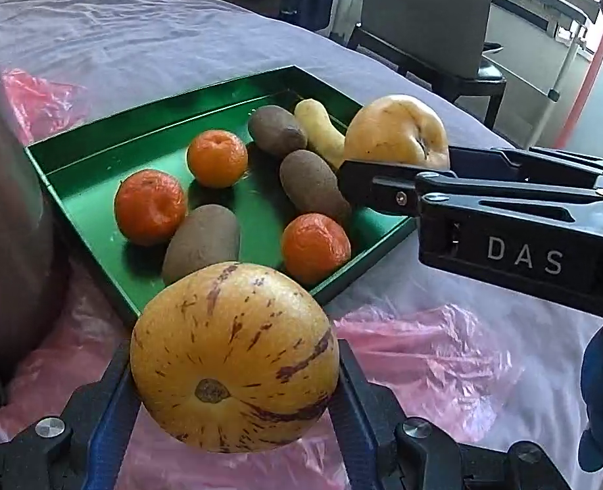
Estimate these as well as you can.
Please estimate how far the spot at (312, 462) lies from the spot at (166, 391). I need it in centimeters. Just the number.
11.0
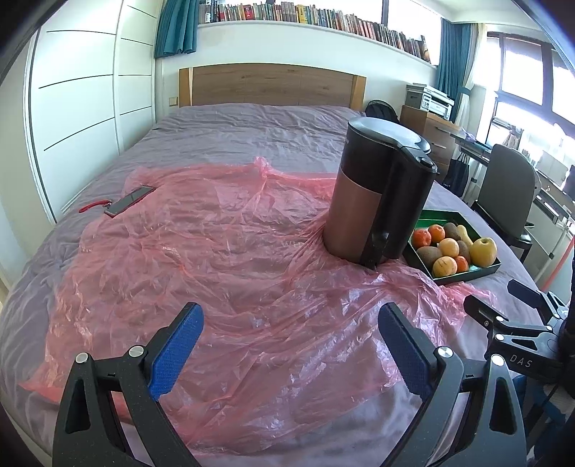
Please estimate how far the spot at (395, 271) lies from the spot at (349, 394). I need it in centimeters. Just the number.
21.7
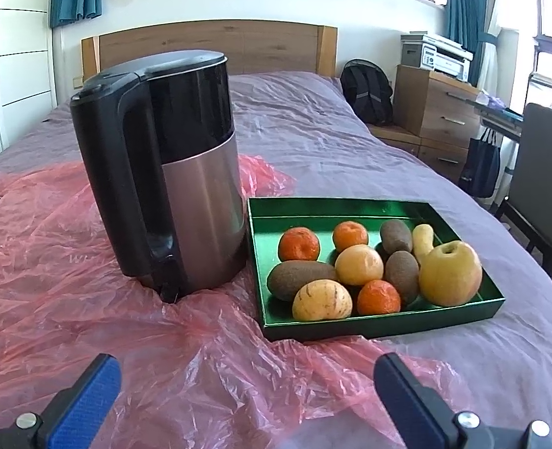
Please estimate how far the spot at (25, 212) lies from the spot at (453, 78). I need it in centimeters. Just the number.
203.5
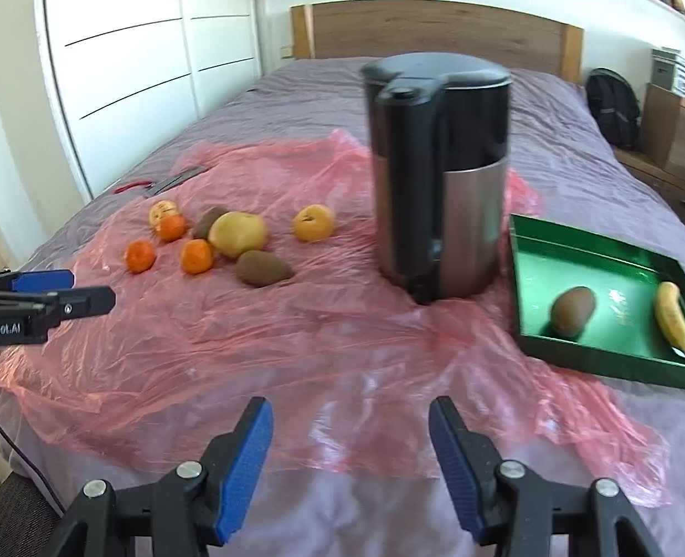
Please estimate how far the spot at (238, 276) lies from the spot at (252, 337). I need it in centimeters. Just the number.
11.2
